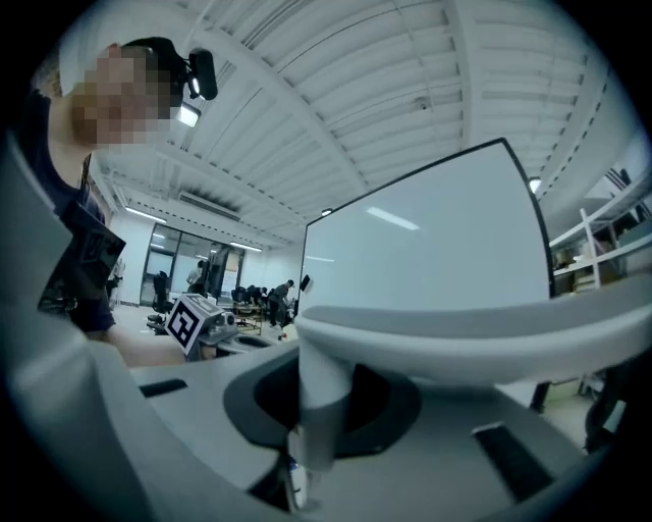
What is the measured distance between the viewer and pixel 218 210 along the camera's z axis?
2.784 meters

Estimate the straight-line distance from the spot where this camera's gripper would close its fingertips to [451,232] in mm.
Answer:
527

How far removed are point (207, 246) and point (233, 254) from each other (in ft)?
3.215

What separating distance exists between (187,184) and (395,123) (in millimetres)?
3530

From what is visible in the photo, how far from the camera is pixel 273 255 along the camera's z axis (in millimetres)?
4782

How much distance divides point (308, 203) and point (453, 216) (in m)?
2.872

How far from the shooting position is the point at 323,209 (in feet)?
10.498

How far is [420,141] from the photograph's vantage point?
1371mm

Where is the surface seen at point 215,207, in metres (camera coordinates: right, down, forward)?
(-2.255, -1.024, 2.715)

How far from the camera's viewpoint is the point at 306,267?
3.424ft

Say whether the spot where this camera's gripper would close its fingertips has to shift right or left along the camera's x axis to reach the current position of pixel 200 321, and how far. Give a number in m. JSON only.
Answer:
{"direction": "left", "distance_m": 0.163}

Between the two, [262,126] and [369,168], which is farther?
[369,168]

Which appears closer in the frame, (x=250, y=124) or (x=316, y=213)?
(x=250, y=124)

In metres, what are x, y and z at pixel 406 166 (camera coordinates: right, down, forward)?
(1.155, -1.256, 1.805)

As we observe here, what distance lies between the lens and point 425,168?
0.502m

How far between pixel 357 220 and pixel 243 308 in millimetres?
3646

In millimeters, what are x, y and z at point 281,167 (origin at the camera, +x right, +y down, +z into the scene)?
(-632, -1327, 2054)

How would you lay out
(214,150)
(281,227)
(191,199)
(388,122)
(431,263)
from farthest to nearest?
1. (281,227)
2. (191,199)
3. (214,150)
4. (388,122)
5. (431,263)

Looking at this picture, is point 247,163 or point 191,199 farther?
point 191,199

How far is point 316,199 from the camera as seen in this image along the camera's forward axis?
2.844 meters

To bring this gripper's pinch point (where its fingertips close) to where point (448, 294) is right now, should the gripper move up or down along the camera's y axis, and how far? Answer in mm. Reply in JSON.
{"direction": "down", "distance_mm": 60}

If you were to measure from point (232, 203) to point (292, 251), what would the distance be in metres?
2.208

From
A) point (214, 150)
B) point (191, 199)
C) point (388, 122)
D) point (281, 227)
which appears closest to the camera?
point (388, 122)

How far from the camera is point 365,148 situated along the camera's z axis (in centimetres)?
163.1

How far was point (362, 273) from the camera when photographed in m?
0.664

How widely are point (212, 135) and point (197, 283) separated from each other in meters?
1.827

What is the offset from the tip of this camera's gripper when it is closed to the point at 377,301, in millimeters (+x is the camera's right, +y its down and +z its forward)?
(217, 123, 467)
